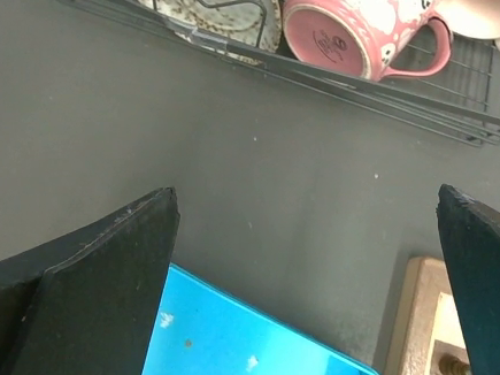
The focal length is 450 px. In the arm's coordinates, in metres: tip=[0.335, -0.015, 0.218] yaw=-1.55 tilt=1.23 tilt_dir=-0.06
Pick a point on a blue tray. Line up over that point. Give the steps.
Blue tray: at (221, 359)
Spot straight below the gripper: (242, 258)
Gap right in the picture ≈ -0.011 m
Gap up in the picture ≈ -0.069 m
Picture right, in the arm's axes = (cos(yaw), sin(yaw)) = (cos(-1.55), sin(-1.55)) = (0.021, -1.000)
Picture up, in the arm's axes = (-sin(yaw), cos(yaw)) = (1.000, 0.021)
Move = gap right × picture right + gap up × picture up = -0.011 × (0.021, -1.000) + (-0.069) × (1.000, 0.021) = (-0.069, 0.010) m
Goal = tip + move = (0.335, -0.015) + (-0.069, 0.010) = (0.266, -0.005) m
Length of the move = √((-0.069)² + 0.010²) = 0.070 m
Lined up already (within 0.02 m)? 0.070 ≥ 0.02, so no
